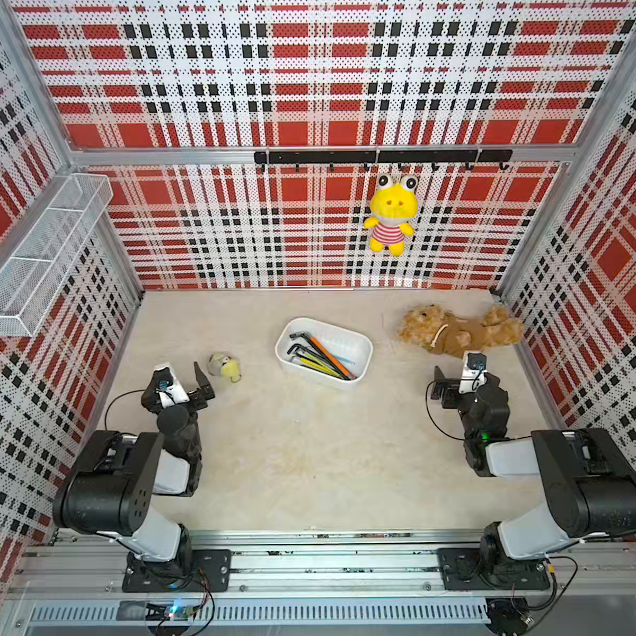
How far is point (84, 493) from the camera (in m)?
0.46
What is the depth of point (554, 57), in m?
0.78
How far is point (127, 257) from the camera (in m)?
1.18
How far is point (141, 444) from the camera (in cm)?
51.7
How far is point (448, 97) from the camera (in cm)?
83.8
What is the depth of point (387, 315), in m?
1.19
